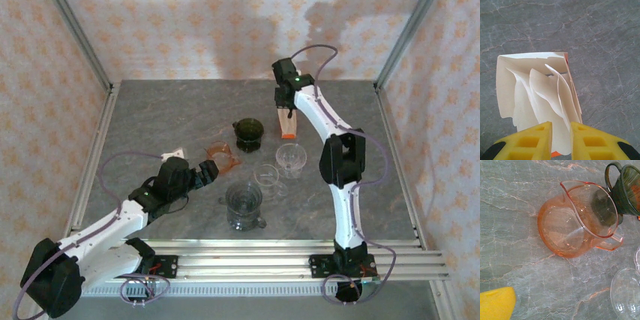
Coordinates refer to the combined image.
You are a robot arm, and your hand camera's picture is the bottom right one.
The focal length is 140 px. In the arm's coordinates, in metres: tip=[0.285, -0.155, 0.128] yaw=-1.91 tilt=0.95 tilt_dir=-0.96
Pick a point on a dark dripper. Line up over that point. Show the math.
Dark dripper: at (633, 191)
Where the gripper would land: (527, 288)
Offset right in the picture ≈ 0.186 m
Offset up in the picture ≈ 0.194 m
Picture right, in the arm's axes = (cos(yaw), sin(yaw)) = (cos(-1.91), sin(-1.91)) = (-0.333, -0.943)
Picture up, in the arm's axes = (-sin(yaw), cos(yaw)) = (0.943, -0.333)
Move = offset right * picture right + offset up * picture up = 0.186 * (-0.333, -0.943) + 0.194 * (0.943, -0.333) = (0.121, -0.240) m
New position = tip + move = (0.285, -0.155) + (0.121, -0.240) = (0.406, -0.395) m
Length of the move = sqrt(0.121^2 + (-0.240)^2) = 0.269 m
Lined up to begin with (within 0.02 m)? 0.269 >= 0.02, so no
